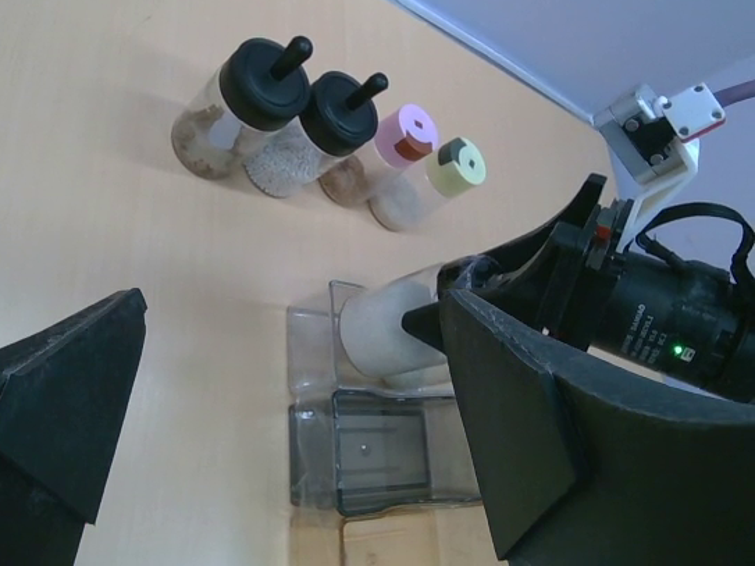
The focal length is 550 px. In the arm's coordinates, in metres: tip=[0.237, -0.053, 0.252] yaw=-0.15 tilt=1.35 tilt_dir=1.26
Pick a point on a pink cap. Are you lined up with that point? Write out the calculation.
Pink cap: at (408, 135)
Going straight down, the gripper lands at: (76, 399)
Gap right in the image ≈ 0.203 m
Gap up in the image ≈ 0.214 m
Image right, in the arm's axes = (cos(yaw), sin(yaw)) = (cos(-0.15), sin(-0.15)) = (0.989, -0.149)
Image up, in the arm's axes = (-sin(yaw), cos(yaw)) = (0.149, 0.989)
Move = gap right · image right + gap up · image up = 0.203 · (0.989, -0.149) + 0.214 · (0.149, 0.989) = (0.233, 0.181) m
Target = tip + move = (0.237, -0.053) + (0.233, 0.181) = (0.470, 0.128) m
Distance to move = √(0.233² + 0.181²) = 0.295 m
Lined up (within 0.02 m)? 0.295 ≥ 0.02, so no
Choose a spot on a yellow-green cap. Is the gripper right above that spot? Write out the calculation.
Yellow-green cap: at (456, 168)
Going straight down, the gripper lands at: (76, 399)
Gap right in the image ≈ 0.262 m
Gap up in the image ≈ 0.201 m
Image right, in the arm's axes = (cos(yaw), sin(yaw)) = (cos(-0.15), sin(-0.15)) = (0.989, -0.149)
Image up, in the arm's axes = (-sin(yaw), cos(yaw)) = (0.149, 0.989)
Move = gap right · image right + gap up · image up = 0.262 · (0.989, -0.149) + 0.201 · (0.149, 0.989) = (0.289, 0.160) m
Target = tip + move = (0.237, -0.053) + (0.289, 0.160) = (0.526, 0.107) m
Distance to move = √(0.289² + 0.160²) = 0.330 m
Lined up (within 0.02 m)? 0.330 ≥ 0.02, so no
